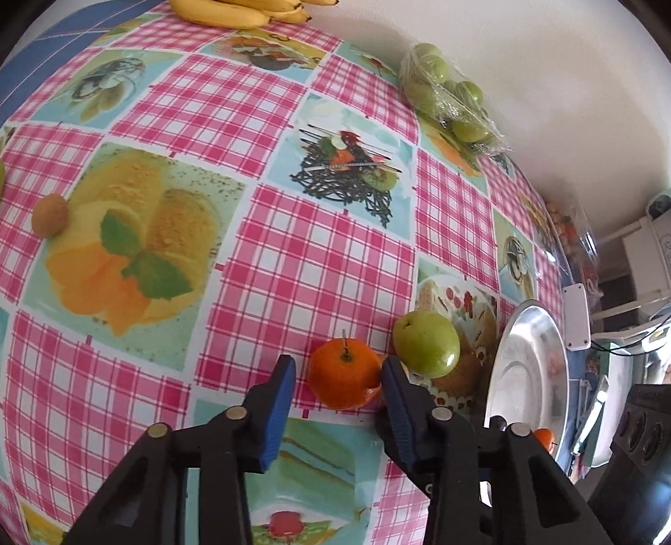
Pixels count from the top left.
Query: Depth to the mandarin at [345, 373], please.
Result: 116mm
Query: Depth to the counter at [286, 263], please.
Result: 155mm
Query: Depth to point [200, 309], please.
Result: 126mm
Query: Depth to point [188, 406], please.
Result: 107mm
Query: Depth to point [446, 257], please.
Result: 223mm
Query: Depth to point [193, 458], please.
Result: 58mm
